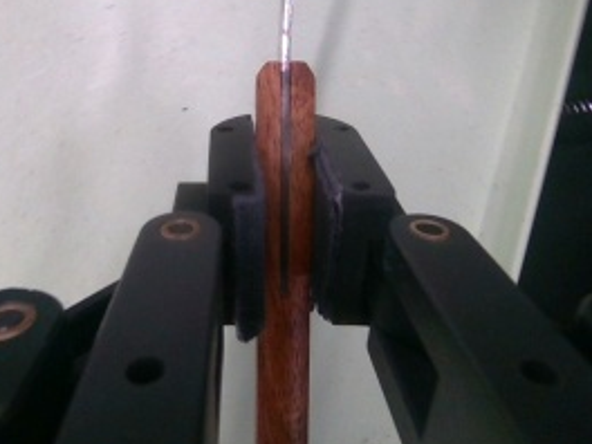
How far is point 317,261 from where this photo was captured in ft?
0.293

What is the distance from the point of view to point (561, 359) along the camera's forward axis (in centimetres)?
5.8

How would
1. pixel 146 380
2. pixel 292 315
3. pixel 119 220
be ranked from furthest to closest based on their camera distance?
pixel 119 220 > pixel 292 315 > pixel 146 380

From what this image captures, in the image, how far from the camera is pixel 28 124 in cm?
14.4

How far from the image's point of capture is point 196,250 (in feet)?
0.234

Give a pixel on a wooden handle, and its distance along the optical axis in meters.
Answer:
(285, 272), 0.091 meters

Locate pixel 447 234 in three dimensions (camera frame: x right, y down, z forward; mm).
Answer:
(24, 2, 80)

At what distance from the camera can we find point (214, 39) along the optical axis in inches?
6.31

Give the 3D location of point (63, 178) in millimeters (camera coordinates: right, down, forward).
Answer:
(-72, -14, 144)

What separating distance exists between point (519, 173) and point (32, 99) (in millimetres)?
163

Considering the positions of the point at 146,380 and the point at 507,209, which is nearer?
the point at 146,380

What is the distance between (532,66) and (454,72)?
0.030 meters

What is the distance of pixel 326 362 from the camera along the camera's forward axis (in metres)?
0.156

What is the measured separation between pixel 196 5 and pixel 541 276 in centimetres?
15.2

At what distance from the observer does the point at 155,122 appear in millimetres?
153

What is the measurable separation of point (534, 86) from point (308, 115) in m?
0.124

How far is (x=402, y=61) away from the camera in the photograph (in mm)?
175

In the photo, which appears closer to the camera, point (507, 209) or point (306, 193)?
point (306, 193)
